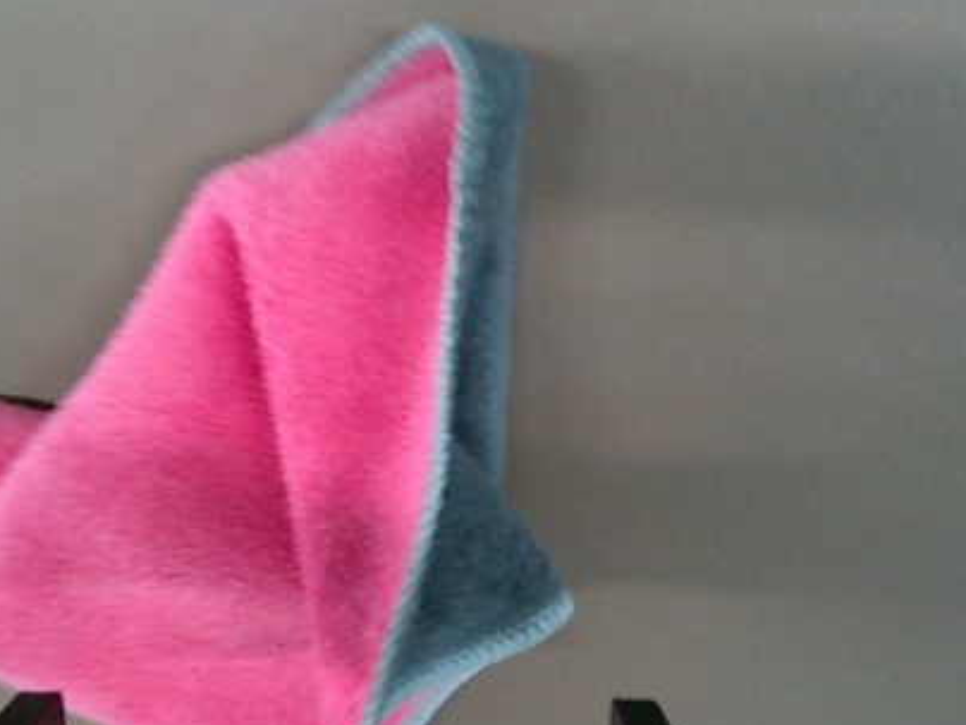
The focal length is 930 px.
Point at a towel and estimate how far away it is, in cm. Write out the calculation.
Pixel: (254, 549)
Opposite edges: (153, 269), (500, 658)
Span in pixels = √((500 − 153)² + (658 − 269)²) = 521 px
True span ≈ 11.6 cm
Depth = focal length × true span / span in pixels = 930 × 11.6 / 521 = 20.7 cm
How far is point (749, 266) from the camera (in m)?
0.20
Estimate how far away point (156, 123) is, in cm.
19.9
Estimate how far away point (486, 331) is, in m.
0.21
